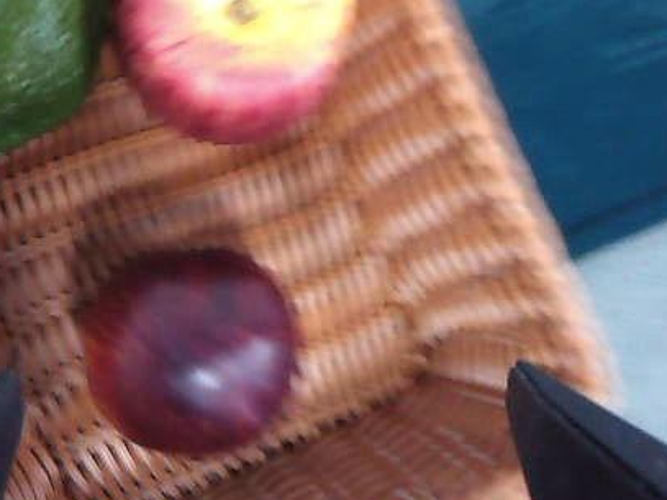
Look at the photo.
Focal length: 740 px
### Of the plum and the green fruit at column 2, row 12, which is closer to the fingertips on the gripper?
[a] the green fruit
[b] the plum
b

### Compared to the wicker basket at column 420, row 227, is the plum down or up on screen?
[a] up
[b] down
b

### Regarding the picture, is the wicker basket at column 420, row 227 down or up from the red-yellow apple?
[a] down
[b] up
a

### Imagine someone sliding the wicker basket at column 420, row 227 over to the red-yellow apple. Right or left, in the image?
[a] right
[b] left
b

